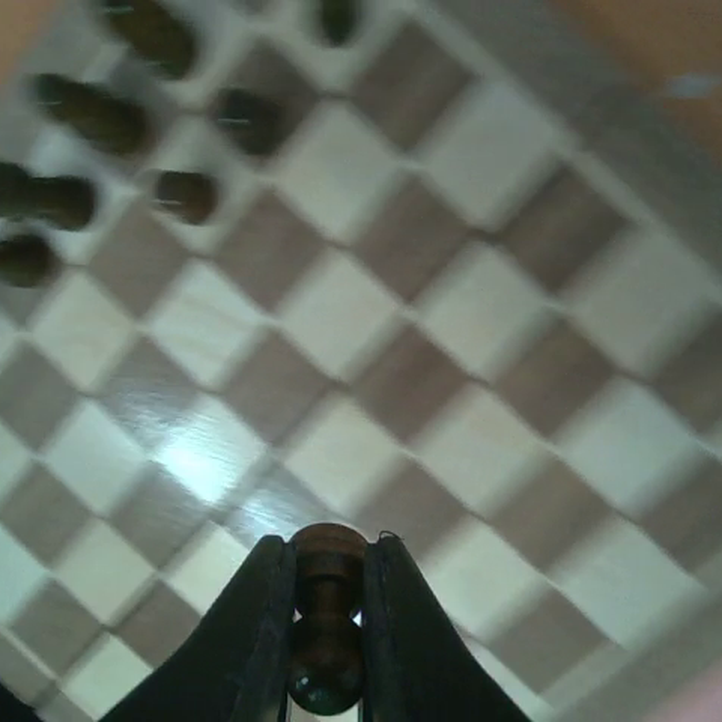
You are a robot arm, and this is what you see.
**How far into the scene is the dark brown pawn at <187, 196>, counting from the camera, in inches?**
6.5

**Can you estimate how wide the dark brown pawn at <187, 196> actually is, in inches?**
0.6

